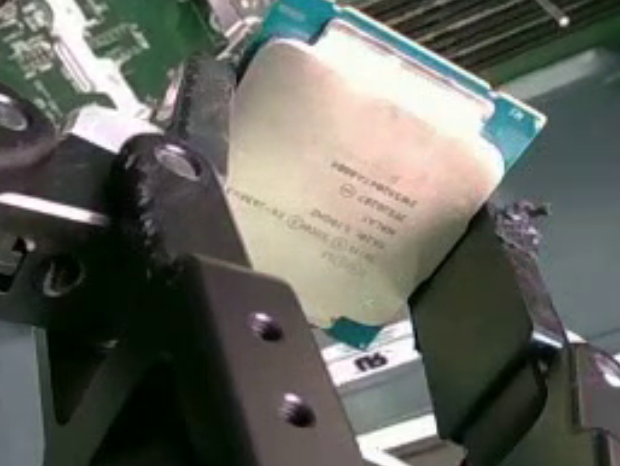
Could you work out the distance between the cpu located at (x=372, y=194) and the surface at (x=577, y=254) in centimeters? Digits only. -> 13.0
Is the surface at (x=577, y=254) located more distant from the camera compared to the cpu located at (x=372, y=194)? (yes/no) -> Yes
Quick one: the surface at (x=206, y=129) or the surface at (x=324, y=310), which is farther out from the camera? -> surface at (x=324, y=310)
